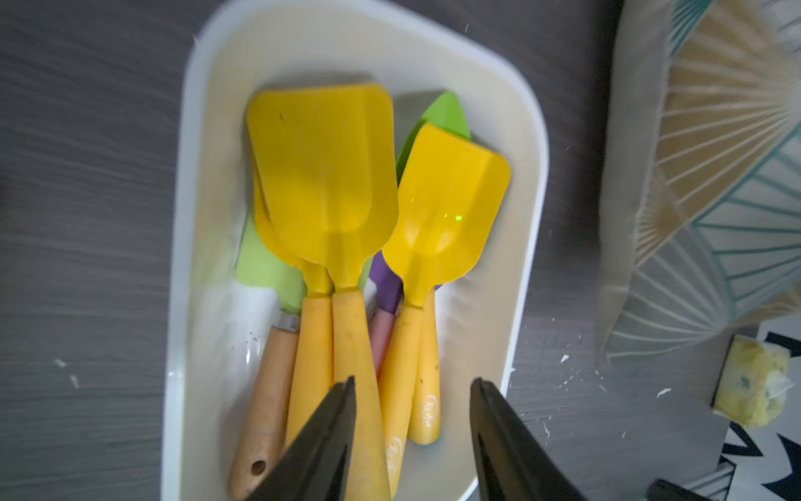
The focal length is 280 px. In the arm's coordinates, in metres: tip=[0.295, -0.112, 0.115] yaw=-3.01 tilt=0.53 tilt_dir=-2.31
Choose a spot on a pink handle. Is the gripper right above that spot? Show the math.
Pink handle: at (382, 324)
Going straight down, the gripper lands at: (363, 333)
Offset right in the image ≈ 0.018 m
Offset up in the image ≈ -0.007 m, ignoring height (the point only appears above the landing spot because of the viewpoint)
Image right, in the arm's axes = (cos(yaw), sin(yaw)) = (cos(-3.01), sin(-3.01)) = (-0.991, -0.131)
Image up, in the arm's axes = (-sin(yaw), cos(yaw)) = (0.131, -0.991)
Move = offset right * image right + offset up * image up = 0.018 * (-0.991, -0.131) + (-0.007) * (0.131, -0.991) = (-0.019, 0.005) m
New position = tip + move = (0.295, -0.112) + (-0.019, 0.005) = (0.276, -0.107) m
Length of the move = sqrt((-0.019)^2 + 0.005^2) = 0.01965 m
Lined up (within 0.02 m)? 0.01965 < 0.02, so yes
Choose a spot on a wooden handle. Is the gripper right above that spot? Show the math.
Wooden handle: at (260, 446)
Going straight down, the gripper lands at: (363, 333)
Offset right in the image ≈ -0.051 m
Offset up in the image ≈ -0.054 m
Image right, in the arm's axes = (cos(yaw), sin(yaw)) = (cos(-3.01), sin(-3.01)) = (-0.991, -0.131)
Image up, in the arm's axes = (-sin(yaw), cos(yaw)) = (0.131, -0.991)
Move = offset right * image right + offset up * image up = -0.051 * (-0.991, -0.131) + (-0.054) * (0.131, -0.991) = (0.043, 0.060) m
New position = tip + move = (0.295, -0.112) + (0.043, 0.060) = (0.338, -0.052) m
Length of the move = sqrt(0.043^2 + 0.060^2) = 0.074 m
Lined up (within 0.02 m)? 0.074 >= 0.02, so no
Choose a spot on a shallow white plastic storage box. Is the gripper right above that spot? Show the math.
Shallow white plastic storage box: at (215, 368)
Going straight down, the gripper lands at: (363, 333)
Offset right in the image ≈ -0.072 m
Offset up in the image ≈ -0.020 m
Image right, in the arm's axes = (cos(yaw), sin(yaw)) = (cos(-3.01), sin(-3.01)) = (-0.991, -0.131)
Image up, in the arm's axes = (-sin(yaw), cos(yaw)) = (0.131, -0.991)
Move = offset right * image right + offset up * image up = -0.072 * (-0.991, -0.131) + (-0.020) * (0.131, -0.991) = (0.069, 0.029) m
New position = tip + move = (0.295, -0.112) + (0.069, 0.029) = (0.364, -0.083) m
Length of the move = sqrt(0.069^2 + 0.029^2) = 0.075 m
Lined up (within 0.02 m)? 0.075 >= 0.02, so no
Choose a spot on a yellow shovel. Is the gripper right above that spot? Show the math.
Yellow shovel: at (454, 181)
Going straight down, the gripper lands at: (363, 333)
Offset right in the image ≈ 0.059 m
Offset up in the image ≈ 0.074 m
Image right, in the arm's axes = (cos(yaw), sin(yaw)) = (cos(-3.01), sin(-3.01)) = (-0.991, -0.131)
Image up, in the arm's axes = (-sin(yaw), cos(yaw)) = (0.131, -0.991)
Move = offset right * image right + offset up * image up = 0.059 * (-0.991, -0.131) + 0.074 * (0.131, -0.991) = (-0.049, -0.081) m
New position = tip + move = (0.295, -0.112) + (-0.049, -0.081) = (0.246, -0.193) m
Length of the move = sqrt((-0.049)^2 + (-0.081)^2) = 0.095 m
Lined up (within 0.02 m)? 0.095 >= 0.02, so no
